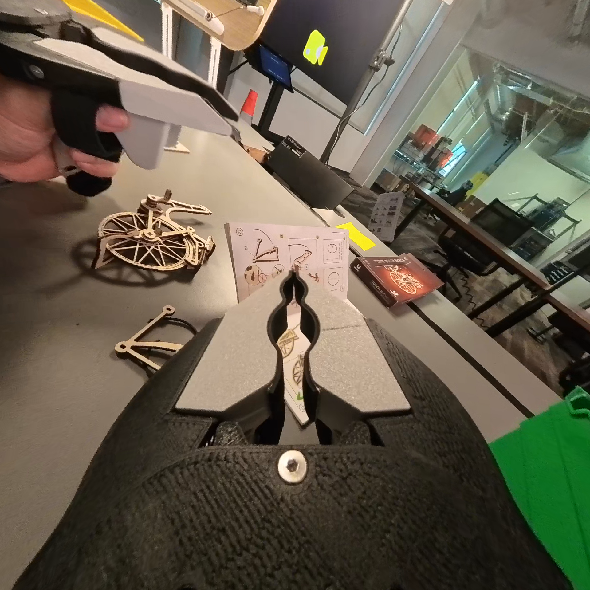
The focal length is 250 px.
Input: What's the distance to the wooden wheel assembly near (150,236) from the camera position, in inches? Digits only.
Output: 8.0
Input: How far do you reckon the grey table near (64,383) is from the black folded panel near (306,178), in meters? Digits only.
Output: 0.606
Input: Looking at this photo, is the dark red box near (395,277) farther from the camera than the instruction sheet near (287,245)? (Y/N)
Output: Y
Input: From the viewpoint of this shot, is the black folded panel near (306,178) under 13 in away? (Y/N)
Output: N
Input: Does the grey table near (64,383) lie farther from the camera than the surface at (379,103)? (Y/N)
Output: N
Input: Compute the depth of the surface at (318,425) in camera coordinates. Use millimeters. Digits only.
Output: 179
